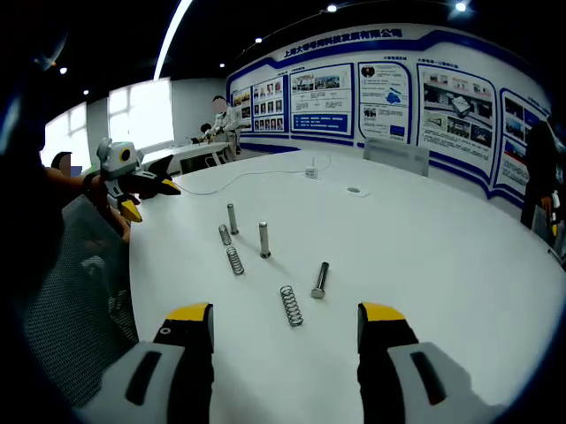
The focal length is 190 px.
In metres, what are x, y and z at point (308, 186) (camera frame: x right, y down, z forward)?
(0.068, -0.097, 0.569)

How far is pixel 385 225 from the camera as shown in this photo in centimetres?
35.8

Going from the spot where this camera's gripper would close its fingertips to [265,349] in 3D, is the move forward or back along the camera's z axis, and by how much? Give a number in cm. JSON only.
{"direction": "forward", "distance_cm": 2.9}

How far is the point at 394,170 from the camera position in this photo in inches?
32.70

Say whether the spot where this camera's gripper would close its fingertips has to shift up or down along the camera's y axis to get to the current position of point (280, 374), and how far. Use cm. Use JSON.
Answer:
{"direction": "down", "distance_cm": 8.4}

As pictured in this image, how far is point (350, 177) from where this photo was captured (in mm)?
658

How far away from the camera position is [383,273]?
0.790 ft

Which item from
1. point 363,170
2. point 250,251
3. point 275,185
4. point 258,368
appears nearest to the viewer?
point 258,368

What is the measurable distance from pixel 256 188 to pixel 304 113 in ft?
8.146

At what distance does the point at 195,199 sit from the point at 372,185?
1.904 ft

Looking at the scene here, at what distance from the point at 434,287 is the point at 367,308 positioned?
0.715 feet

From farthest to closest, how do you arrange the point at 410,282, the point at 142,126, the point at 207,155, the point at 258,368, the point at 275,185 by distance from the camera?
the point at 142,126 → the point at 207,155 → the point at 275,185 → the point at 410,282 → the point at 258,368

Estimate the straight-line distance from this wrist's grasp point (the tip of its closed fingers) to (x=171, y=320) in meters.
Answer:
0.083

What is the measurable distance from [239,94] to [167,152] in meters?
2.371

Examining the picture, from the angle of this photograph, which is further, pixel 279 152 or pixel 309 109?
pixel 279 152

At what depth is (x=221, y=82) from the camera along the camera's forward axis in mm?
3616

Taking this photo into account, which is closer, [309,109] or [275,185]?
[275,185]

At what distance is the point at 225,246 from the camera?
30.8cm

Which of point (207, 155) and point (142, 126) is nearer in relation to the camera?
point (207, 155)

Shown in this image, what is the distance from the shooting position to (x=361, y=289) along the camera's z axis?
220mm

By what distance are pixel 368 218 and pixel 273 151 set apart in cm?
327.0

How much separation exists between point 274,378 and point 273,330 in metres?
0.057

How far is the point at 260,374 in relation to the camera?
0.422 feet

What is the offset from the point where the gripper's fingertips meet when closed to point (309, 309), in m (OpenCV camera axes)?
(0.023, 0.045, 0.073)

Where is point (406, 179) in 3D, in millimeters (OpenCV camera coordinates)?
(525, -168, 683)

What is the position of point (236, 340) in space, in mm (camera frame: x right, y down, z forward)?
(-52, 129, 161)

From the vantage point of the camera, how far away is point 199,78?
320.5cm
